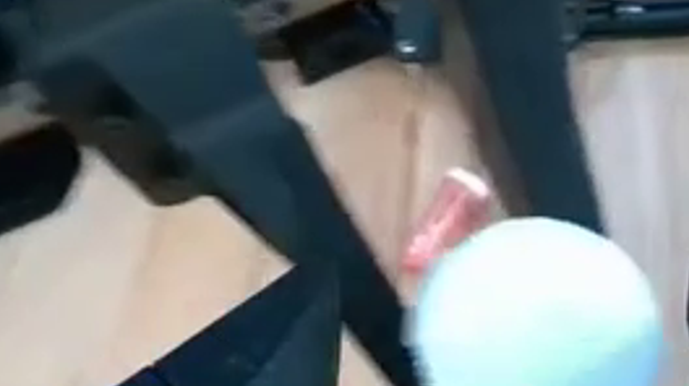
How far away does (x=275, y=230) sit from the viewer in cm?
13.2

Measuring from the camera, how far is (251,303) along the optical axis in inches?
3.60

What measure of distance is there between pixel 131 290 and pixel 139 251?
27 millimetres

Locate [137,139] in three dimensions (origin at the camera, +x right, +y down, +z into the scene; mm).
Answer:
(-32, -9, 137)

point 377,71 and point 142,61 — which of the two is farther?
point 377,71

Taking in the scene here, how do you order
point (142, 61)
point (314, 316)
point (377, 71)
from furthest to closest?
point (377, 71) > point (142, 61) > point (314, 316)

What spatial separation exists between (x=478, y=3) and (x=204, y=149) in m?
0.05

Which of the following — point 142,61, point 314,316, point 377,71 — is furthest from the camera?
point 377,71

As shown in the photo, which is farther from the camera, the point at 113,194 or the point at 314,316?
the point at 113,194

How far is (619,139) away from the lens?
505 mm

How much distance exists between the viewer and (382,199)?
0.53 meters

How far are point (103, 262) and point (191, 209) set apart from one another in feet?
0.21

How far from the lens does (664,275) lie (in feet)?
1.49

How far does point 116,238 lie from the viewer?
0.57 m

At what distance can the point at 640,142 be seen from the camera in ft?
1.64

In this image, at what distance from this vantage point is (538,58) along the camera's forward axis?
4.80 inches

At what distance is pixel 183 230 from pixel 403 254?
148mm

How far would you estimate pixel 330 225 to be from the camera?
0.13m

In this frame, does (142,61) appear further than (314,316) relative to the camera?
Yes

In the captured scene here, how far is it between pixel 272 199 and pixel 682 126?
42.6 centimetres

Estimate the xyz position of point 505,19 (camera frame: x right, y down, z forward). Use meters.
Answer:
(0.024, -0.026, 0.122)

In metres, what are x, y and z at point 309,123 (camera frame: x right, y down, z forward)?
(-0.022, -0.047, 0.579)

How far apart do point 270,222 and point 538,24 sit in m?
0.05
